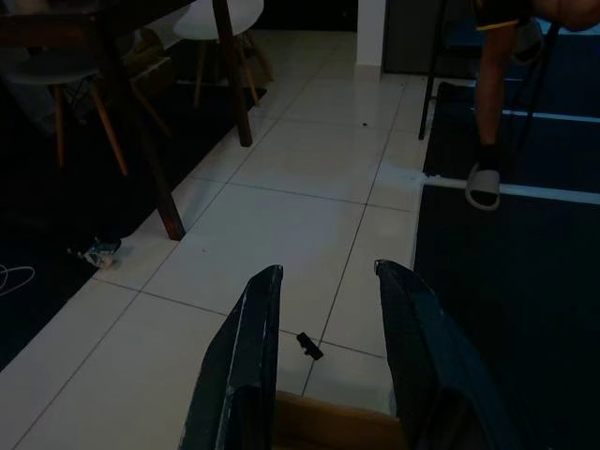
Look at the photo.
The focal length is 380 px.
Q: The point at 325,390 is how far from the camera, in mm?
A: 840 mm
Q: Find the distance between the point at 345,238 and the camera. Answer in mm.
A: 1166 mm
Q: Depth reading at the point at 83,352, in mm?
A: 948 mm
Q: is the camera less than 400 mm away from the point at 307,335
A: nope
